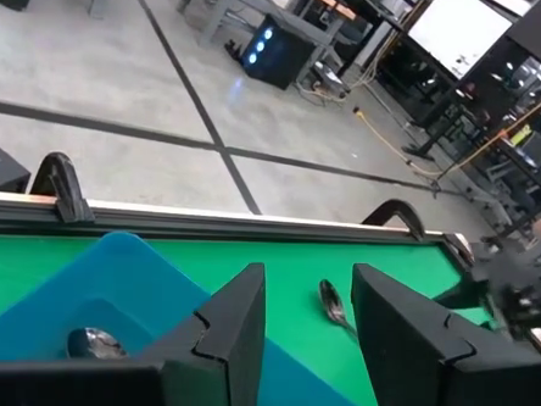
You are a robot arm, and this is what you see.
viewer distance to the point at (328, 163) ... 288 cm
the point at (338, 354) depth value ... 41 cm
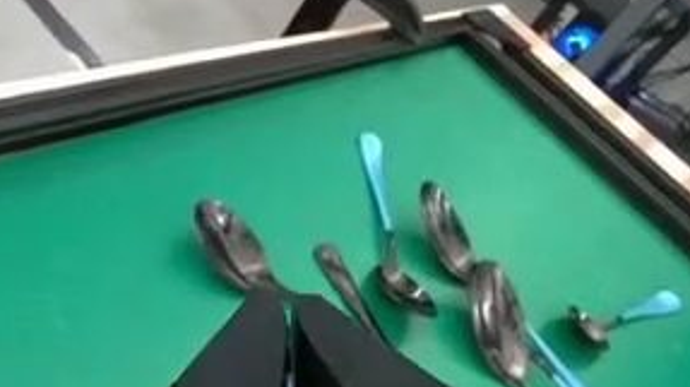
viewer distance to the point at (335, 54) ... 58 cm
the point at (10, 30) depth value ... 165 cm
